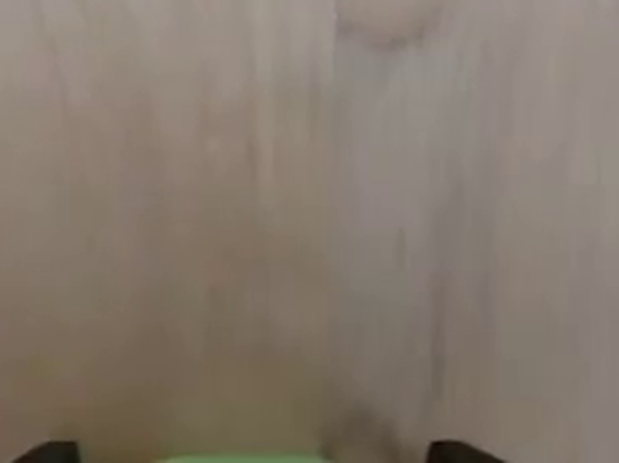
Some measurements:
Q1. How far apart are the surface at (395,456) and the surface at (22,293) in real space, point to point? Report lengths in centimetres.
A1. Approximately 5.1 centimetres

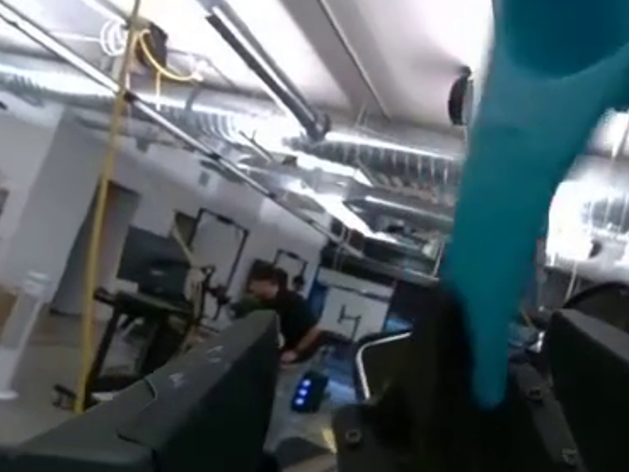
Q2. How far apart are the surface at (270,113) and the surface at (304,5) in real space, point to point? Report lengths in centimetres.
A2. Approximately 138.3 centimetres

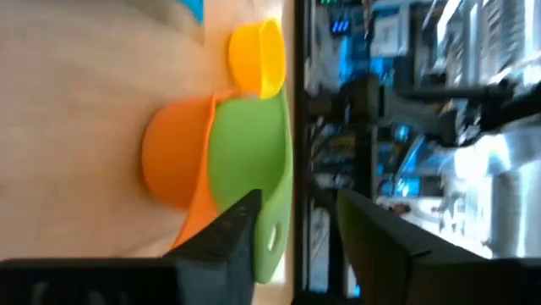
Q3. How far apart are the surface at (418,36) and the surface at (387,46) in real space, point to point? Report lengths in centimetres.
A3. Approximately 46.2 centimetres

